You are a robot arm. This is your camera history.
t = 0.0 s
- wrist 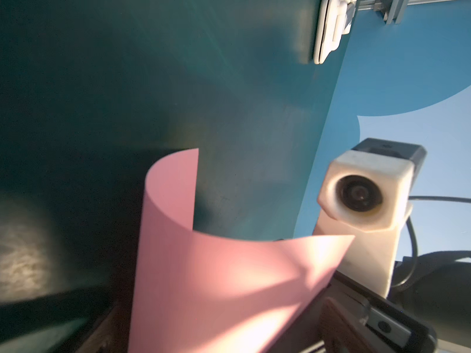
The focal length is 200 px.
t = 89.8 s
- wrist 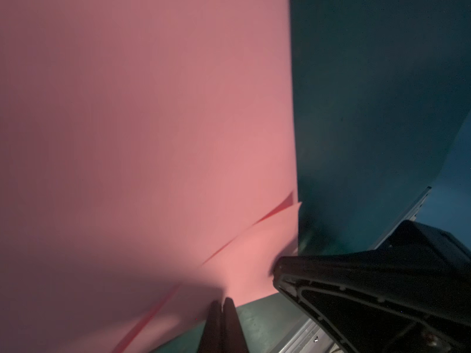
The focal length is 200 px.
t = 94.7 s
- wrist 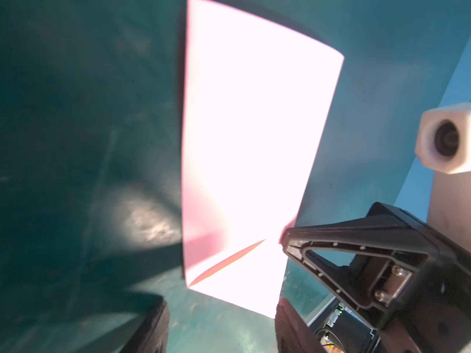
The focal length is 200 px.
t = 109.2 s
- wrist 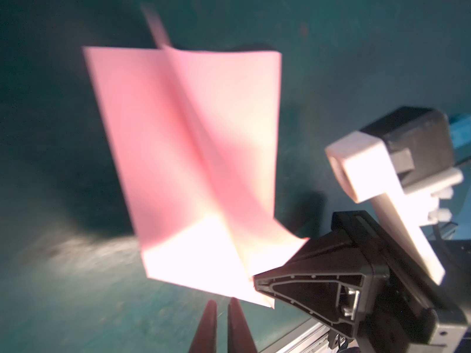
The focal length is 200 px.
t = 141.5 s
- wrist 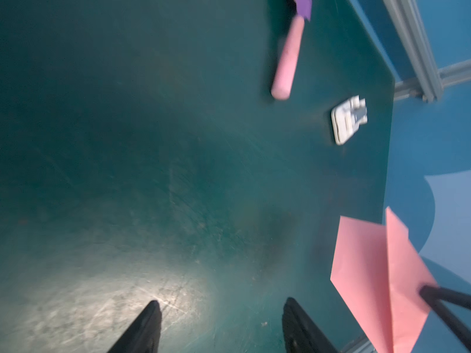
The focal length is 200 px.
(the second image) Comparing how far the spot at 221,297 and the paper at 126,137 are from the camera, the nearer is the paper at 126,137.
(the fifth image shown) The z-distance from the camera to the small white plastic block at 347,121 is 39.8 cm.
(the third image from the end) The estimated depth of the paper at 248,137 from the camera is 9.2 cm.
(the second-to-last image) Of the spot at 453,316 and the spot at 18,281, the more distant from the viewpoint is the spot at 453,316.
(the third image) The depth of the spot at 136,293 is 7.7 cm.
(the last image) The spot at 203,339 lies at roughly 22.6 cm from the camera.
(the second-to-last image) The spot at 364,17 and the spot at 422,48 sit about 8.8 cm from each other.
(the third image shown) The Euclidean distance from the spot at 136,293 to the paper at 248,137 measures 7.9 cm.
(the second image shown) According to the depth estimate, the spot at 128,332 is 6.5 cm from the camera.
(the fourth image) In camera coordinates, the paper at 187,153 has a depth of 10.8 cm.
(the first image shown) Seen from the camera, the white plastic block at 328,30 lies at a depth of 25.5 cm.
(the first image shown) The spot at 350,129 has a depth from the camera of 57.9 cm.
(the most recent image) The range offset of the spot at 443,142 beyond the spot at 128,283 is 37.0 cm.
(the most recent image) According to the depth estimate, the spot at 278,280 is 31.2 cm from the camera.
